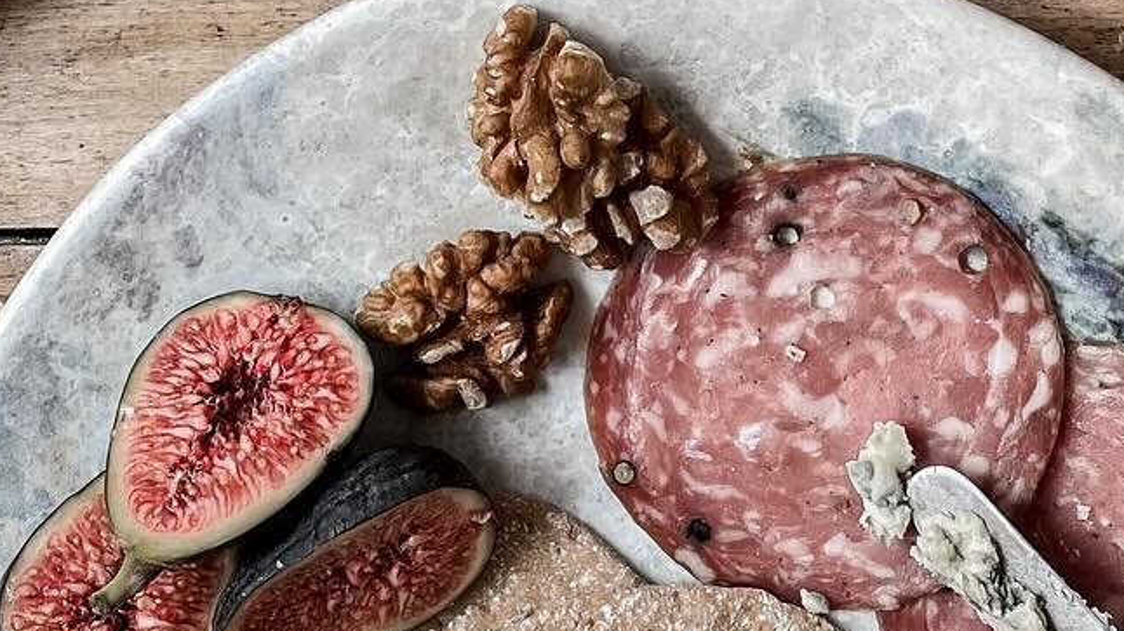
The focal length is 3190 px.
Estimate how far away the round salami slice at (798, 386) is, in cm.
53.0
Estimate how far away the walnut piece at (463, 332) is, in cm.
53.1
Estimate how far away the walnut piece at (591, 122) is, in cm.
52.4
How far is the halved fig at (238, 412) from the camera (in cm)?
52.6
